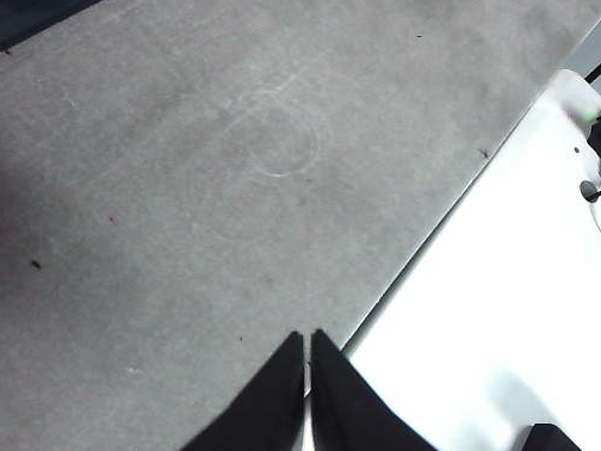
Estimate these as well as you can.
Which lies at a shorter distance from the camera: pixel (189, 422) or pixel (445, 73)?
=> pixel (189, 422)
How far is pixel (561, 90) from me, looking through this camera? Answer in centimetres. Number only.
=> 47.9
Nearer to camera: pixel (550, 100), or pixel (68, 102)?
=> pixel (68, 102)
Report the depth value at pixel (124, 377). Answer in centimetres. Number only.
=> 27.8
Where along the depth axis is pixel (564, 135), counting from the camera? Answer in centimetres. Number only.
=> 46.2
